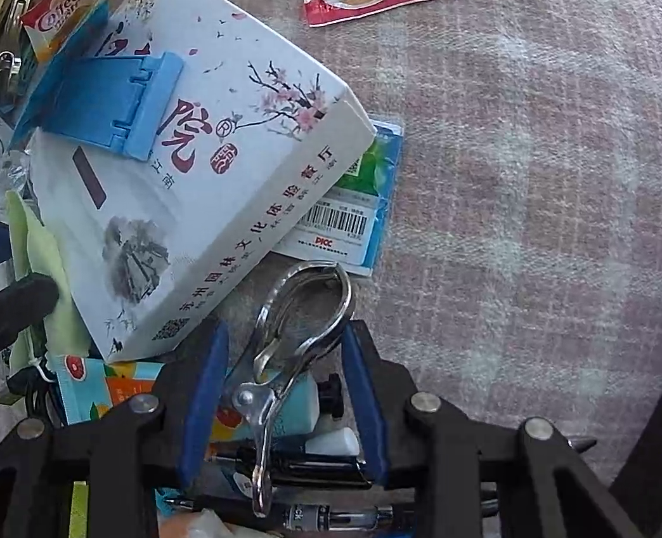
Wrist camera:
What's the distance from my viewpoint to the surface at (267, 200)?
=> 4.1 inches
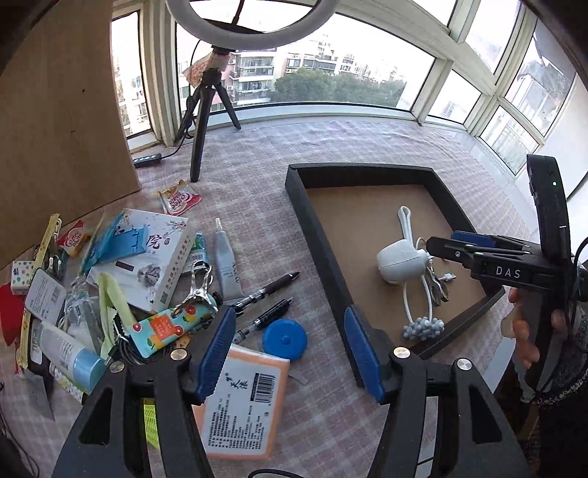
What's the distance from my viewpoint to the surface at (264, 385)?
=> 6.8 inches
